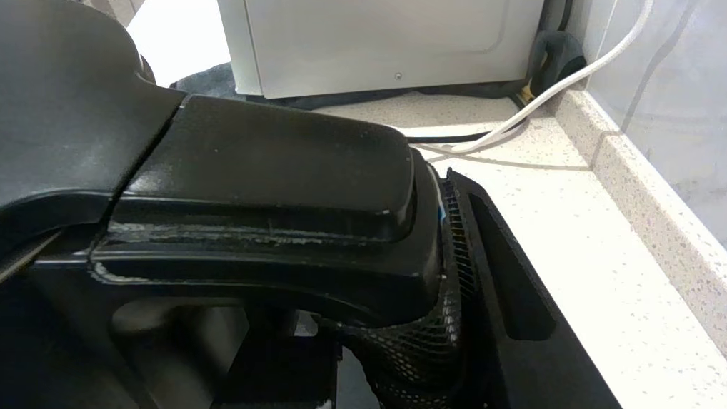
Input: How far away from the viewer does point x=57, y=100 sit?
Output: 8cm.
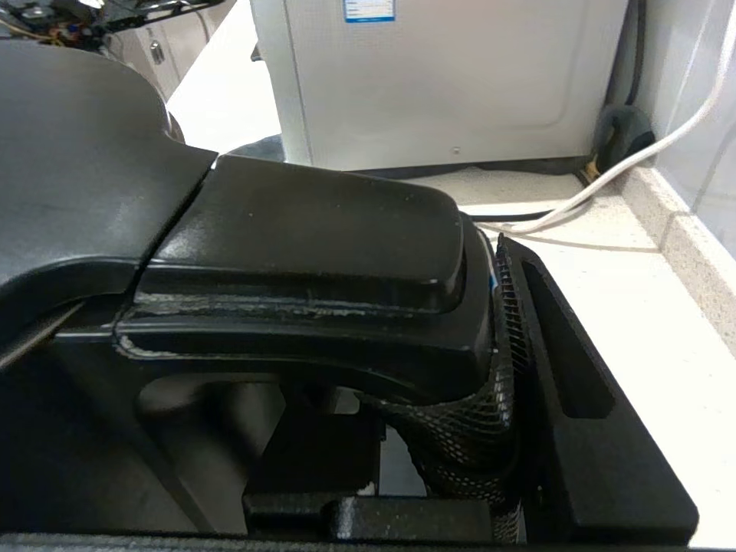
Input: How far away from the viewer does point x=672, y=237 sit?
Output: 43cm.
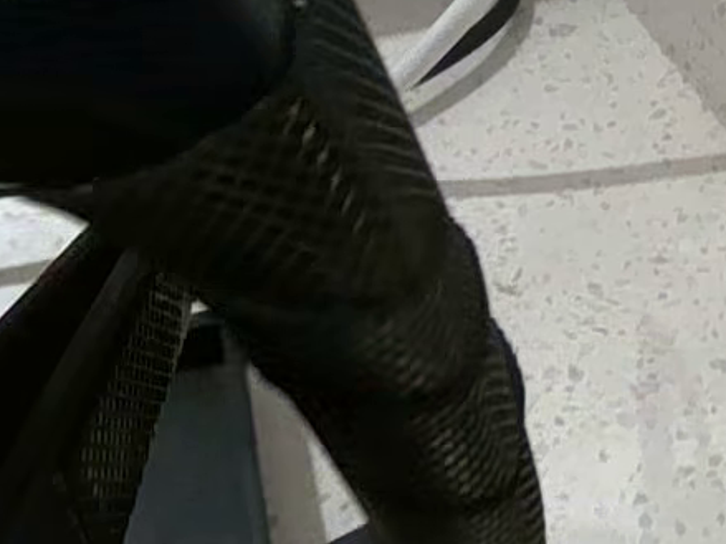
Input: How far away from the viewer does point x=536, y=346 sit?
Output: 27cm.
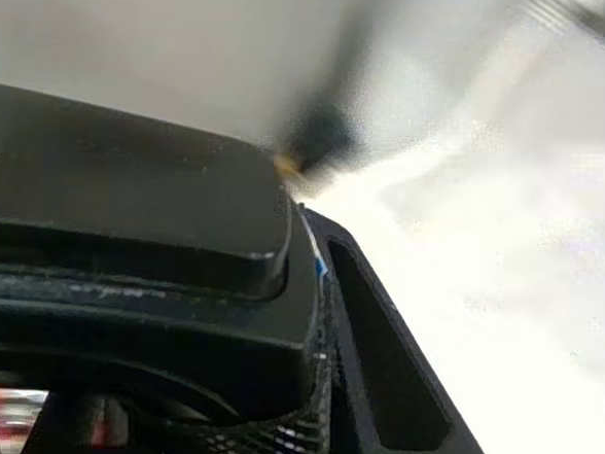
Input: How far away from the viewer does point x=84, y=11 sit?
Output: 45cm.
